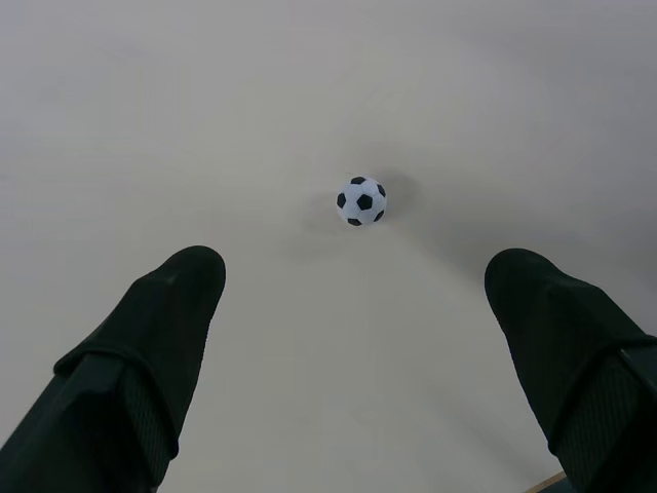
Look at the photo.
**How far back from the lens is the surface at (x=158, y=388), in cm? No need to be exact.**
7 centimetres

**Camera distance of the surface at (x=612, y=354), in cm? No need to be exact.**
6 centimetres

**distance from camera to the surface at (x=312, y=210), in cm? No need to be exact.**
19 centimetres

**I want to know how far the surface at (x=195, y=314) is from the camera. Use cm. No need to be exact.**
9 centimetres

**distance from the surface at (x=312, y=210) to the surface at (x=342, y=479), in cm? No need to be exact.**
11 centimetres

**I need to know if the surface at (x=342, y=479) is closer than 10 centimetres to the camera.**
nope

